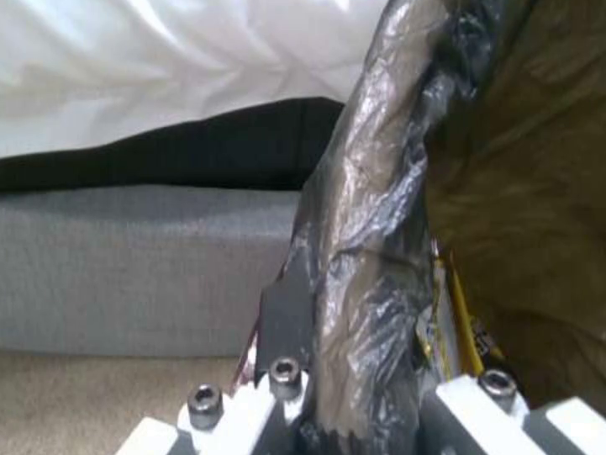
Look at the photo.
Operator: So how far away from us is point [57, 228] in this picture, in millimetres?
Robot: The depth is 377 millimetres.
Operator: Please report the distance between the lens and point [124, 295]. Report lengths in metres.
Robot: The camera is 0.427 metres from point [124, 295].
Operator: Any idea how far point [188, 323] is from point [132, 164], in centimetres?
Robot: I get 16.4 centimetres.
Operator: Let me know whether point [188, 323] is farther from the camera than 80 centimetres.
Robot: no
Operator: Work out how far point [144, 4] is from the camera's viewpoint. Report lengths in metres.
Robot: Maybe 0.227 metres.
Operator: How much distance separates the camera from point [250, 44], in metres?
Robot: Depth: 0.256 metres.
